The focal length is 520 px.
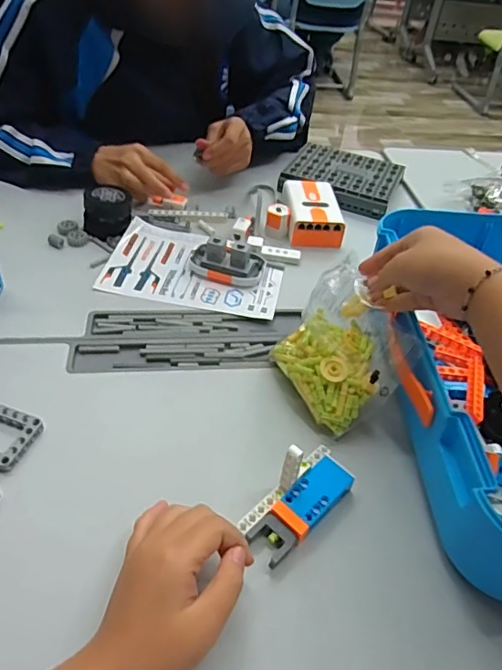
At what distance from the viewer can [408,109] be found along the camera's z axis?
2644 millimetres

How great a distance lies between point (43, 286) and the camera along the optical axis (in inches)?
23.00

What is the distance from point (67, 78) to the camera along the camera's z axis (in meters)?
0.733

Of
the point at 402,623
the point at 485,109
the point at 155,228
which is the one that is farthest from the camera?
the point at 485,109

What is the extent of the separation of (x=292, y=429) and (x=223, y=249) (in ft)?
0.809

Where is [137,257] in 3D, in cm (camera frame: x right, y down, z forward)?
(-13.9, -9.5, 63.4)

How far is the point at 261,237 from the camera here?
26.30 inches

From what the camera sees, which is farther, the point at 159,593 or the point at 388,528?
the point at 388,528

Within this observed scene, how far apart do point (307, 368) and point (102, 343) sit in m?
0.213

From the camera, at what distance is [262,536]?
1.278 ft

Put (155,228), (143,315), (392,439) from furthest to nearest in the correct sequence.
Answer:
(155,228) > (143,315) > (392,439)

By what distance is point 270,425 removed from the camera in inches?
18.74

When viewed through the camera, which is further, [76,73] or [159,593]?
[76,73]

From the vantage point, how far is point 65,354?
510 millimetres

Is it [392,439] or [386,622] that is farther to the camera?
[392,439]

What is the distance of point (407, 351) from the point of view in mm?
439

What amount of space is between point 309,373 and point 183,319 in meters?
0.172

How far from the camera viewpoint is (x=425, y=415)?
417mm

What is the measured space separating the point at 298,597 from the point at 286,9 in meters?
2.522

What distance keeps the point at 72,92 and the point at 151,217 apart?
9.60 inches

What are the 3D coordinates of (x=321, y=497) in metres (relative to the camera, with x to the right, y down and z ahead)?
(0.055, 0.128, 0.406)

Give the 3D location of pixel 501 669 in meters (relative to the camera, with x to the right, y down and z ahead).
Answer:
(0.166, 0.222, 0.343)

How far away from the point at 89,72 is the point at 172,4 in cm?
15.4
